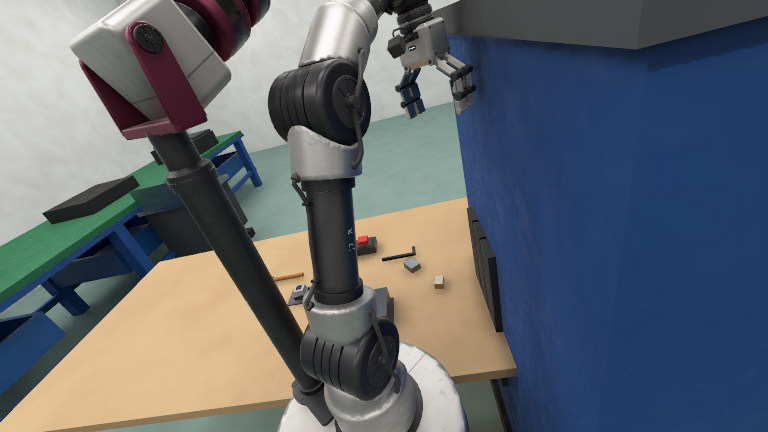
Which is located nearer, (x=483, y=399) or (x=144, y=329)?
(x=144, y=329)

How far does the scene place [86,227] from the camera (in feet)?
8.360

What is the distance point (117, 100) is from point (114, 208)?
316.8cm

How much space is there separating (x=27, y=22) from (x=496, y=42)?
6817mm

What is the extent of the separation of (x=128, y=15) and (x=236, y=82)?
730.3 cm

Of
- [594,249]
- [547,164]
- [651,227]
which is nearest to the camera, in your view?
[651,227]

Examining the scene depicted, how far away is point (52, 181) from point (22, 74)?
142.4 centimetres

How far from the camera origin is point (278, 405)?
0.941 m

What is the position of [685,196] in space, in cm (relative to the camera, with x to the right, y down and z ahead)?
(21.0, -1.4, 22.4)

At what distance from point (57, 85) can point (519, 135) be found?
21.761 ft

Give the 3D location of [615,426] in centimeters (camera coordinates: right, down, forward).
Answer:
(26.8, 24.4, 37.2)

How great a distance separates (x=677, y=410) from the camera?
0.354 meters

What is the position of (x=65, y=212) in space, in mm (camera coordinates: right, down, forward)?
(-2795, -31, 2823)

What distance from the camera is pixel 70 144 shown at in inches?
181.37

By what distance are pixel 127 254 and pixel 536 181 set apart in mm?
3339

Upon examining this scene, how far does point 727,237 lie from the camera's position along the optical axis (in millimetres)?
240

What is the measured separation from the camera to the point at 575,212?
31.2 centimetres

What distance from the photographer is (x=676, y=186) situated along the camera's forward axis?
0.722ft

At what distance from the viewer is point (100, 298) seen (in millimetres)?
3295

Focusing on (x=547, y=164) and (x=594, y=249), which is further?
(x=547, y=164)

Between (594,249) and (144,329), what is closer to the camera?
(594,249)

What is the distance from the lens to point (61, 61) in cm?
472.3

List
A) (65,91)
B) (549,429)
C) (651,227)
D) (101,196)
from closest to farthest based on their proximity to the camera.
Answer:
(651,227)
(549,429)
(101,196)
(65,91)
